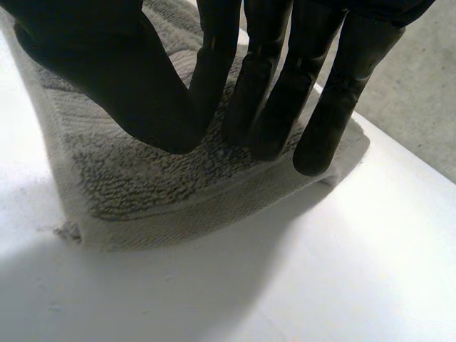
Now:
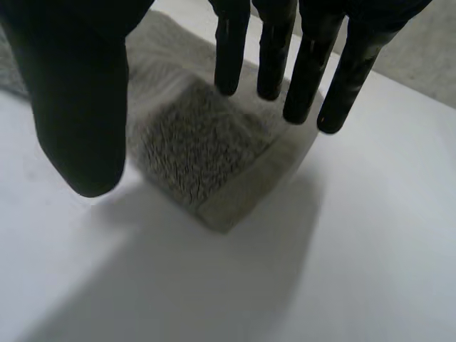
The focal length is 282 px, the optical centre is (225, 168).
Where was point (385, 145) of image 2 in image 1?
[439, 255]
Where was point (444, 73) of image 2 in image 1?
out of view
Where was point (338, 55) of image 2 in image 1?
[388, 136]
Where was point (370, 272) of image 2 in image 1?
out of view
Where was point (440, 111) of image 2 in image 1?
out of view
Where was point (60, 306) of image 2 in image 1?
out of view
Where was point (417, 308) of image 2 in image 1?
out of view
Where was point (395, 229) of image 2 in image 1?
out of view
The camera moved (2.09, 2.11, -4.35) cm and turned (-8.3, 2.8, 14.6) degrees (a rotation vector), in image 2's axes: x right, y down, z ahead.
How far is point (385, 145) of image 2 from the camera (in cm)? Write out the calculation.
Same point in image 1: (439, 255)
Lens distortion: small
Without the rotation = (439, 255) rotated by (8.3, -2.8, -14.6) degrees = (423, 159)
Disparity in x = 423 - 385 = 38 px
Pixels from centre = 423 - 225 = 198 px
Depth = (focal length * move right - pixels from centre * move ahead) / disparity = (282 * 2.09 - 198 * (-4.35)) / 38 = (589.38 - (-861.3)) / 38 = 1450.68 / 38 = 38.2 cm
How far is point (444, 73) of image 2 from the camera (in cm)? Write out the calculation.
Same point in image 1: out of view, so can't triangulate
Estimated depth: about 52.3 cm
